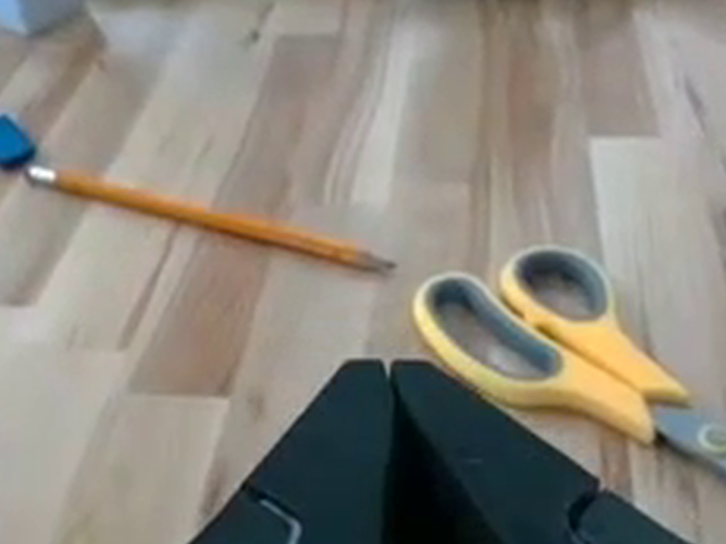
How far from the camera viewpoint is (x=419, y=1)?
1.962ft

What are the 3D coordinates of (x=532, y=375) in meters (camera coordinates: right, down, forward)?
(0.057, 0.035, 0.350)

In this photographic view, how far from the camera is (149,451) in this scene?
1.095ft

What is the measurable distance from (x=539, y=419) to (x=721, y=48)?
11.02 inches

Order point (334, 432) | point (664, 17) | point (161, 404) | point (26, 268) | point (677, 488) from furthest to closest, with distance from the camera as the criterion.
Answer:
point (664, 17) → point (26, 268) → point (161, 404) → point (677, 488) → point (334, 432)

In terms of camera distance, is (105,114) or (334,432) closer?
(334,432)

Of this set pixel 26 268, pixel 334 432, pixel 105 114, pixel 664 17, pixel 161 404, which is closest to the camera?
pixel 334 432

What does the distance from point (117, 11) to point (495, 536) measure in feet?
1.971

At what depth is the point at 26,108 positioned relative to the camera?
20.74 inches

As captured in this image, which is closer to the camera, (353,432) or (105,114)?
(353,432)

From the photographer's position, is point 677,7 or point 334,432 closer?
point 334,432

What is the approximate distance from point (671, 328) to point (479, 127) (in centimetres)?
15.6

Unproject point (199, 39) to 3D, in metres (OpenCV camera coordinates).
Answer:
(-0.095, -0.134, 0.580)

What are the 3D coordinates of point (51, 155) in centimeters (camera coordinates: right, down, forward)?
(-15.2, -5.7, 48.7)

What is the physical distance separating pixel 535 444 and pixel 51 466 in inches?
10.90

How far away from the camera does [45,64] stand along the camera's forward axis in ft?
1.858

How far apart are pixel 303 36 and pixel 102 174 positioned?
16.2 centimetres

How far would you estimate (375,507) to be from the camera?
7.2 centimetres

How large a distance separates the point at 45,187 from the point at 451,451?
0.415 meters

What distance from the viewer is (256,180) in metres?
0.458

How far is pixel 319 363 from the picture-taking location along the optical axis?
362 mm

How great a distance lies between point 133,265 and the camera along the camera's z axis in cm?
41.4

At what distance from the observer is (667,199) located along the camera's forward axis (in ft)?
1.402
